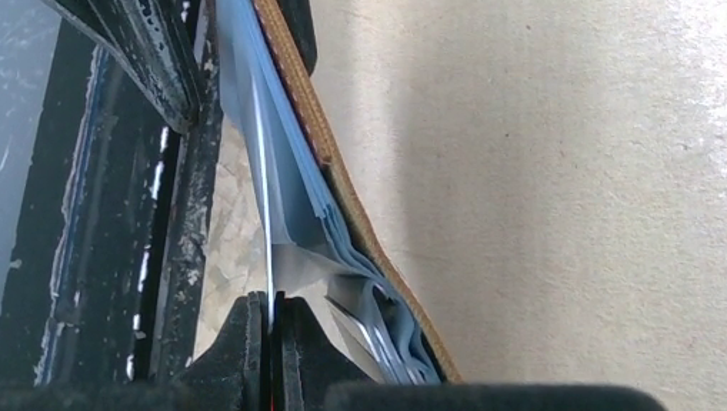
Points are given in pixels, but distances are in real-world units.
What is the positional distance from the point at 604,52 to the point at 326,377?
167 millimetres

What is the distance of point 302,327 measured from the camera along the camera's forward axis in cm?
11.3

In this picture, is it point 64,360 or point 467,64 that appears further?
point 64,360

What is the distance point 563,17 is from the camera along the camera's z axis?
22.1 cm

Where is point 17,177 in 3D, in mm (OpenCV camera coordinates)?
(-211, -17, 353)

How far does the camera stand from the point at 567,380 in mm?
197

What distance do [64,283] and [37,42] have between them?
0.557 ft

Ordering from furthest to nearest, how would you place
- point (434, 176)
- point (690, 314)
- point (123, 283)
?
point (123, 283) → point (434, 176) → point (690, 314)

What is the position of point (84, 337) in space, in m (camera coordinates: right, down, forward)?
(-0.140, 0.067, 0.299)

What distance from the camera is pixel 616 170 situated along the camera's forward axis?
20.3 centimetres

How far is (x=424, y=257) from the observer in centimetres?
22.7

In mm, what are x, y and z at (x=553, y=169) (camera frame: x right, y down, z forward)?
(61, -12, 212)

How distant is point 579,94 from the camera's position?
213 millimetres

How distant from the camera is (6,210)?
0.351 m

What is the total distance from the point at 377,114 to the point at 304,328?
150mm

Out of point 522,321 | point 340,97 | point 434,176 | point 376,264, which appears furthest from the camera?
point 340,97

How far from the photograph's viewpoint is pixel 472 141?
0.228 m

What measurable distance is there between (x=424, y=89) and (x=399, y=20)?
34mm

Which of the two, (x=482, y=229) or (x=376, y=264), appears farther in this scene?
(x=482, y=229)

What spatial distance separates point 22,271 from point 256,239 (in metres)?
0.163

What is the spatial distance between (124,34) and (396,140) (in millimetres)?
125

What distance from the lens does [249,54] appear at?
11.4cm
